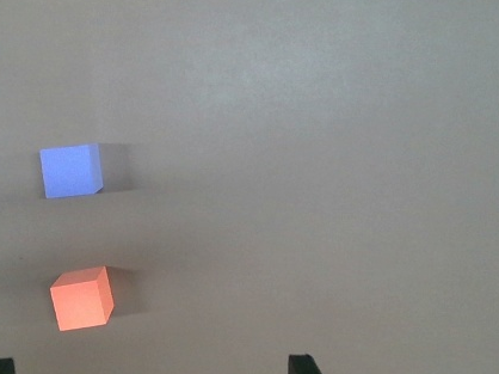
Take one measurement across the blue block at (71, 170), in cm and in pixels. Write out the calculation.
Physical size ≈ 6.0 cm
Edges: (68, 146), (74, 194)
Apparent size = √((74 − 68)² + (194 − 146)²) = 48 px
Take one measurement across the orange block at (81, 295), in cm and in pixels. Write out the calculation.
Physical size ≈ 7.4 cm
Edges: (77, 272), (88, 327)
Apparent size = √((88 − 77)² + (327 − 272)²) = 56 px
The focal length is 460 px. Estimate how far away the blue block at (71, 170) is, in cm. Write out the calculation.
Distance = focal length × physical size / apparent size = 460 × 6.0 / 48 = 57.5 cm
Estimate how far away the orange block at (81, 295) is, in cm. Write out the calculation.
Distance = focal length × physical size / apparent size = 460 × 7.4 / 56 = 60.8 cm
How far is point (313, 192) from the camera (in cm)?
61.8
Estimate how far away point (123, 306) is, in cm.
65.7
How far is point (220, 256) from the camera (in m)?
0.639
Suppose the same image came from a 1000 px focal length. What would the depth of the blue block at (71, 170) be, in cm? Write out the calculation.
Distance = focal length × physical size / apparent size = 1000 × 6.0 / 48 = 125.0 cm
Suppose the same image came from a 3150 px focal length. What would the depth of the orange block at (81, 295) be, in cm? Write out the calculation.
Distance = focal length × physical size / apparent size = 3150 × 7.4 / 56 = 416.2 cm
